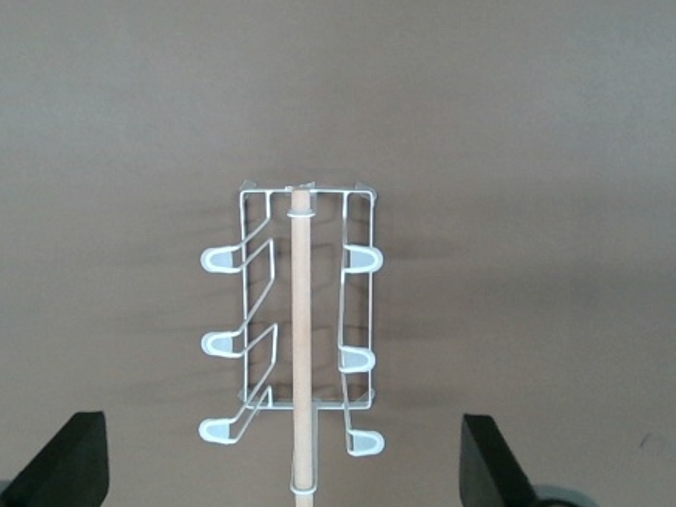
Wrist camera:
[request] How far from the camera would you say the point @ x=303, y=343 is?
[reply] 448 millimetres.
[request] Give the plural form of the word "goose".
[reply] Geese
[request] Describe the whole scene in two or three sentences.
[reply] A white wire rack with looped prongs on both sides stands out against a plain greyish-brown surface, with a pale wooden rod running down its middle. Two dark gripper fingers reach in from the lower left and lower right. Soft shadows fall on the surface around the rack.
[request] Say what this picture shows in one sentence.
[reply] It shows a white wire rack with a light wooden rod along its centre, seen between two dark gripper fingers against a plain greyish-brown surface.
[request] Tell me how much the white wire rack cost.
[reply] I can't tell its price from the photo.
